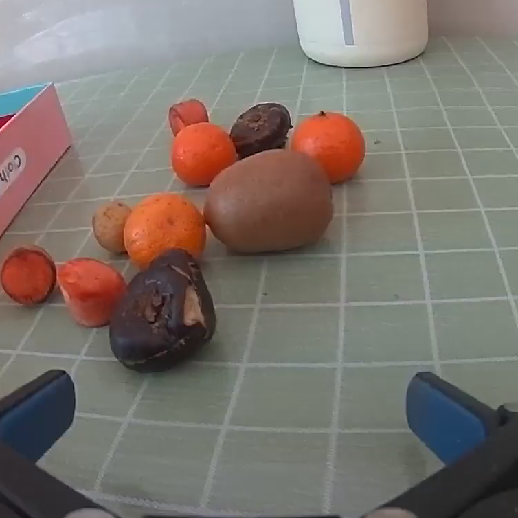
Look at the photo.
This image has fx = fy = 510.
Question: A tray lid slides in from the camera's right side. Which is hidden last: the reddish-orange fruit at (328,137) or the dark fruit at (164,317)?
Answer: The dark fruit

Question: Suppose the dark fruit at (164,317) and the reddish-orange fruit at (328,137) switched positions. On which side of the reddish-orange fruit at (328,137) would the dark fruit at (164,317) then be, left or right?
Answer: Right

